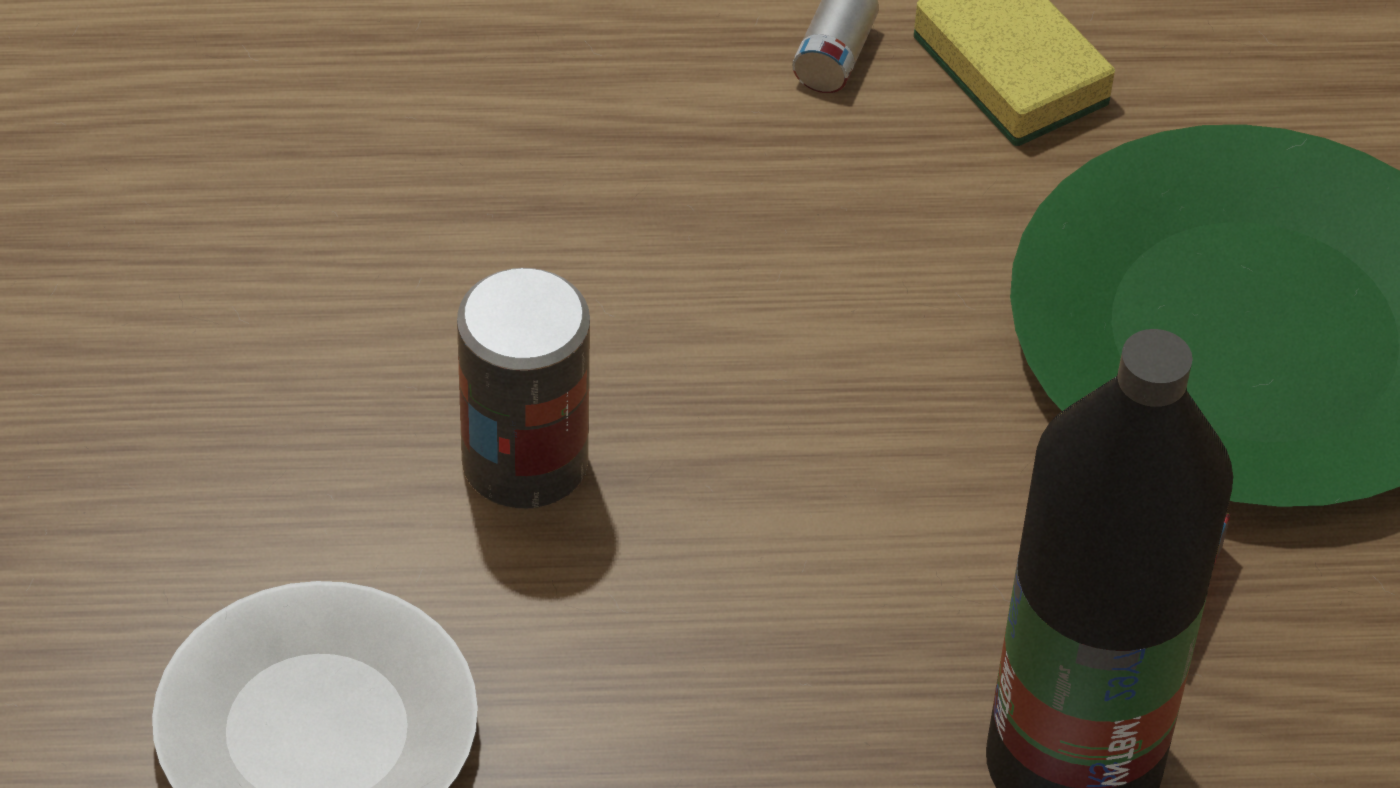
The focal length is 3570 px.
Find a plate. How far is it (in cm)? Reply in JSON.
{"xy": [1240, 290], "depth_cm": 195.3}
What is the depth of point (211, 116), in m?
2.016
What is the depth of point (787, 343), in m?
1.924
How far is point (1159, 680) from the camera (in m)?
1.644
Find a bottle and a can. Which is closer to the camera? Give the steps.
Bottle: at (1110, 579), depth ≈ 157.4 cm
Can: at (524, 387), depth ≈ 176.6 cm
Depths: 157.4 < 176.6
Closer: bottle
